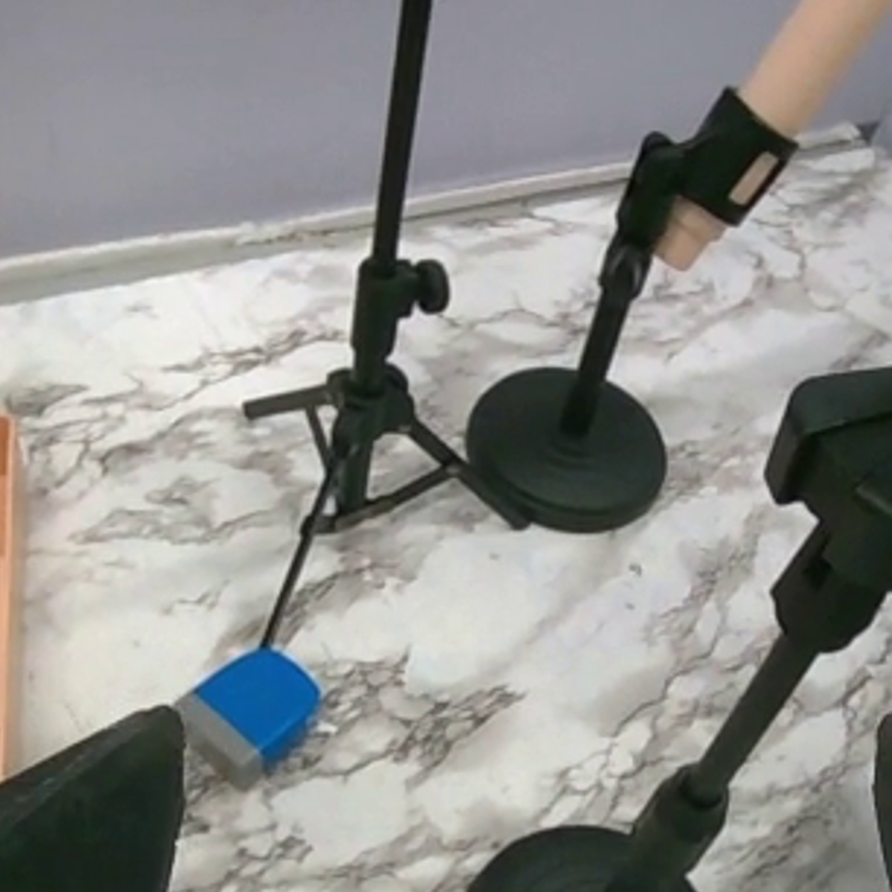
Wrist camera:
1. Do you know how wide the small blue block is, in centimeters? Leave out the unit.
5.3
2. Along the viewing direction, how far away is the tripod @ (368, 397), in centimeters? Leave out the unit.
49.4
3. At what distance from the camera does the stand @ (561, 435) appear, in centimeters? Leave out the unit.
61.9
